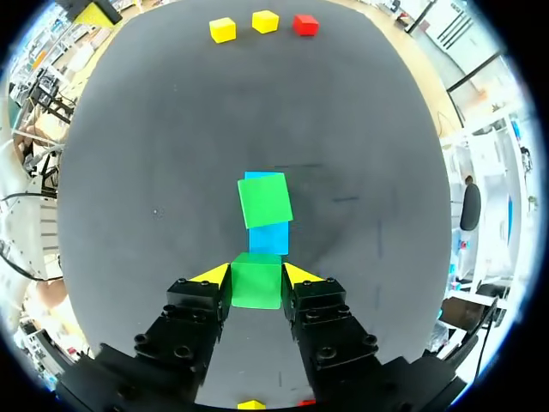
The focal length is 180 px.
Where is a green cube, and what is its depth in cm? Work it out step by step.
Location: (263, 195)
Opposite edges: (241, 204), (288, 196)
Size in the image = sqrt((288 - 241)^2 + (204 - 196)^2) = 48 px
Actual size ≈ 2.9 cm
Distance from the camera = focal length * actual size / size in the image = 180 * 2.9 / 48 = 10.9 cm
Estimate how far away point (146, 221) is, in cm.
15.8
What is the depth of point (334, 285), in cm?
6.8
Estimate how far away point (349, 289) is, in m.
0.165
